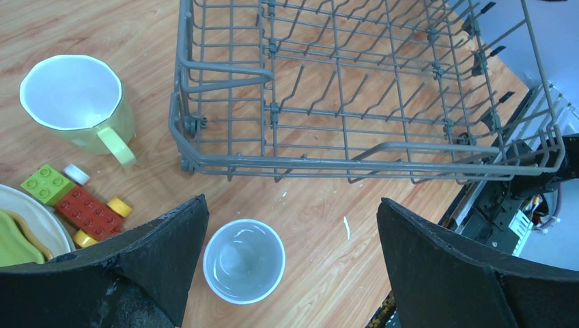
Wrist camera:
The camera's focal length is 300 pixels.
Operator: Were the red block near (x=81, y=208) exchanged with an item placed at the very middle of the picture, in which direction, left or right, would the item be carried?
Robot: left
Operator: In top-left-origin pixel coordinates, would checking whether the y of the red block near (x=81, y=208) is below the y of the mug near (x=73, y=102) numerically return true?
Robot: no
